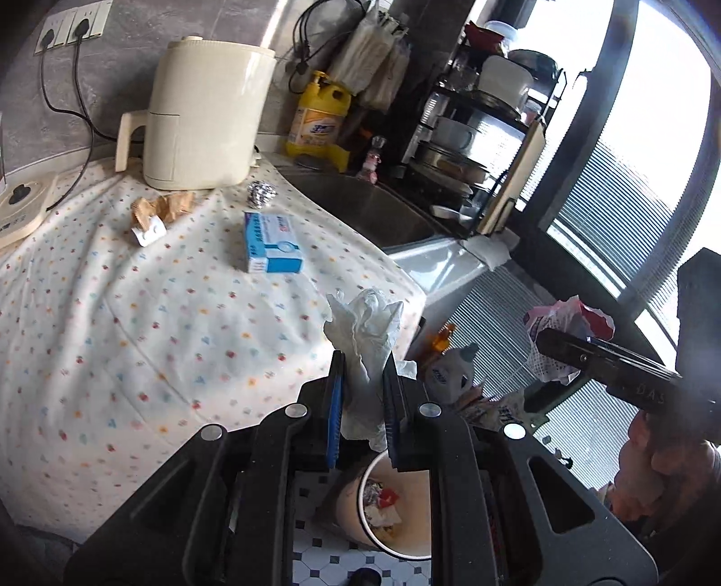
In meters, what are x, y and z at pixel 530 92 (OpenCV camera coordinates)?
(0.445, -0.514, 0.482)

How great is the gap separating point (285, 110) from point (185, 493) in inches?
30.45

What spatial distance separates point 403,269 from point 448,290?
0.336ft

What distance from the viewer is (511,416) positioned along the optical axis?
753 millimetres

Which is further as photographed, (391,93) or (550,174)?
(391,93)

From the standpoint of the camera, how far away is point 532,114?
47.4 cm

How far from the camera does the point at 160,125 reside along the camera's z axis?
27.3 cm

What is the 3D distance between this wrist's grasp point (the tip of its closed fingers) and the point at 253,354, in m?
0.13

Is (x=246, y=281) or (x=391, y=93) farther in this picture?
(x=391, y=93)

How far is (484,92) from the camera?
1.626ft

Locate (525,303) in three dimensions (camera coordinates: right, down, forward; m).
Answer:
(0.517, 0.045, 0.757)

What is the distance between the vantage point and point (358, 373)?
0.372 ft

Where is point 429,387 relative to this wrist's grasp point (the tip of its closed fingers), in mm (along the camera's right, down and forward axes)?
(254, 325, 816)

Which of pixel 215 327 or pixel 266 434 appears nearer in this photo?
pixel 266 434

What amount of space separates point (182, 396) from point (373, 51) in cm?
80.7

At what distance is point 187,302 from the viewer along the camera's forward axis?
233mm

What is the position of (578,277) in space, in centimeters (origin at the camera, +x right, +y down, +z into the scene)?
(62.8, -3.3, 61.4)

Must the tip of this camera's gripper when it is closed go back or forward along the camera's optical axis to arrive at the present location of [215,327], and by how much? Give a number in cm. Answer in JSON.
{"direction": "forward", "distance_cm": 9.7}

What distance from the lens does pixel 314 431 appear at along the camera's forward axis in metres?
0.07

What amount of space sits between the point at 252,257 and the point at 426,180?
1.730ft

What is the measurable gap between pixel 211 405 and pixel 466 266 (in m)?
0.50

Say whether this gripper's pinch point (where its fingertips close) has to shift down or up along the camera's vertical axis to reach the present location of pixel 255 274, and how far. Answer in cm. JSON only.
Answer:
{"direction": "up", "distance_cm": 5.1}

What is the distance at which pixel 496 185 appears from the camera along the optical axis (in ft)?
1.72

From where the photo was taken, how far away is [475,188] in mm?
693

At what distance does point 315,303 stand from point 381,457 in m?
0.30

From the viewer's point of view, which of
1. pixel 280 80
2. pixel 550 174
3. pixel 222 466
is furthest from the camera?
pixel 550 174

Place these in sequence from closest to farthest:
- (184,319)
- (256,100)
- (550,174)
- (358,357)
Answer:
1. (358,357)
2. (184,319)
3. (256,100)
4. (550,174)
